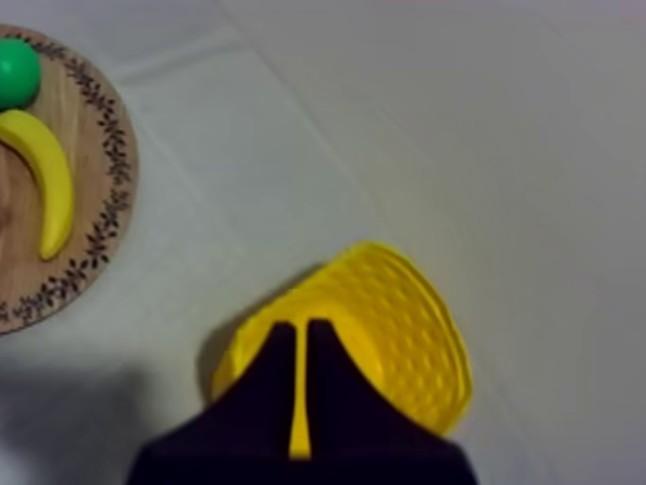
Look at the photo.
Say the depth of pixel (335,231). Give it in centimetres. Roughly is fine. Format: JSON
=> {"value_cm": 54}
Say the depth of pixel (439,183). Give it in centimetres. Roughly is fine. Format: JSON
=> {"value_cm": 54}
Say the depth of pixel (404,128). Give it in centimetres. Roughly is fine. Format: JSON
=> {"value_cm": 53}
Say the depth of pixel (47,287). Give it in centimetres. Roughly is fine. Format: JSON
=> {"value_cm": 34}
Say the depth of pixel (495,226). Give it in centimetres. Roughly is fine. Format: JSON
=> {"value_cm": 52}
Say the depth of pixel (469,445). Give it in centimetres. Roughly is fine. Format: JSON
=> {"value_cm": 54}
